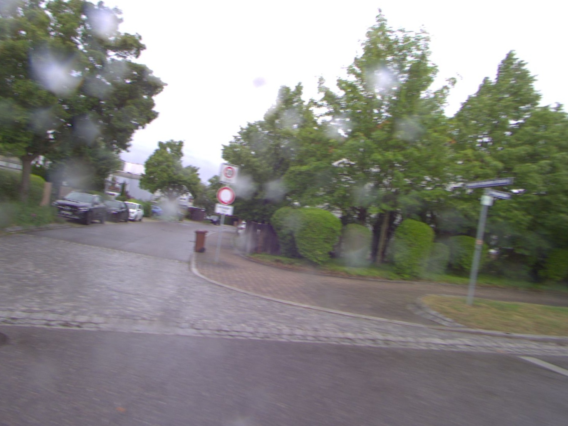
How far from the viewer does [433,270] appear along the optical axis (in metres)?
15.7

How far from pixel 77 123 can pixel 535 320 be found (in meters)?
15.4

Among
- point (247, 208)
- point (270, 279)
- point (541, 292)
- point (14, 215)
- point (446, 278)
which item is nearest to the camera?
point (270, 279)

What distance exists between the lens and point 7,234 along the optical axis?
1083 cm

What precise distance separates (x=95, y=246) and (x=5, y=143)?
12.9ft

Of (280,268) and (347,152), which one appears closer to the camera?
(280,268)

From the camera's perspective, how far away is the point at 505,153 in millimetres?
14948

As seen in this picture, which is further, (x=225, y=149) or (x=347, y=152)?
(x=225, y=149)

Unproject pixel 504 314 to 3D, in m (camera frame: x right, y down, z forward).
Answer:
(4.54, 2.02, 8.17)

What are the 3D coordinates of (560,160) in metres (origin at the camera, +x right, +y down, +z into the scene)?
(10.48, -1.90, 15.25)

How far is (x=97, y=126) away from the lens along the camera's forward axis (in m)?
14.0

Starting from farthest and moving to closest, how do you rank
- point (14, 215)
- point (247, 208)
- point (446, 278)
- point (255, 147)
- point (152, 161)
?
point (152, 161) > point (255, 147) > point (247, 208) > point (446, 278) > point (14, 215)

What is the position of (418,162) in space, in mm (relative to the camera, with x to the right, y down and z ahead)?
(5731, -2057, 16749)

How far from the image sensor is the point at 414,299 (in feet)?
31.8

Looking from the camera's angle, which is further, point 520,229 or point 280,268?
point 520,229

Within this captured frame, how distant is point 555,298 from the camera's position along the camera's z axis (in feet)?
47.4

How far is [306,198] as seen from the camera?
55.6 feet

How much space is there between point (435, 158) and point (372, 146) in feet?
11.4

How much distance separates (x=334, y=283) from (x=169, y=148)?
132 feet

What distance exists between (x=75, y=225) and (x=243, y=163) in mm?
9157

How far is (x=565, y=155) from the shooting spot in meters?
15.2

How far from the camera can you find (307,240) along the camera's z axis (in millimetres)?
14560

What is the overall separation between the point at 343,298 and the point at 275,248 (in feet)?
29.5
